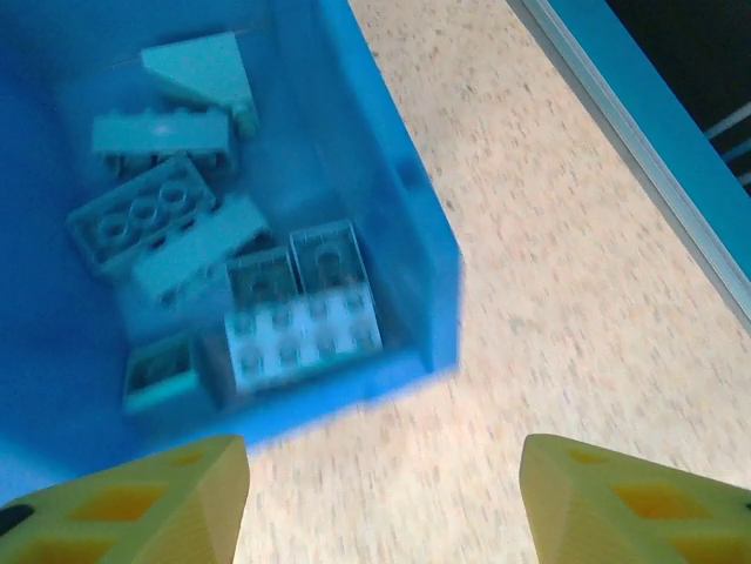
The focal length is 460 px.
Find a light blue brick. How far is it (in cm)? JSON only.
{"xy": [283, 343], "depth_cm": 19.4}
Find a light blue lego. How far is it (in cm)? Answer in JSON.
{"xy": [126, 223], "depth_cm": 21.9}
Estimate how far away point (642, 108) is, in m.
0.302
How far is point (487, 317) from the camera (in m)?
0.255
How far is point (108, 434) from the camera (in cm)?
17.4
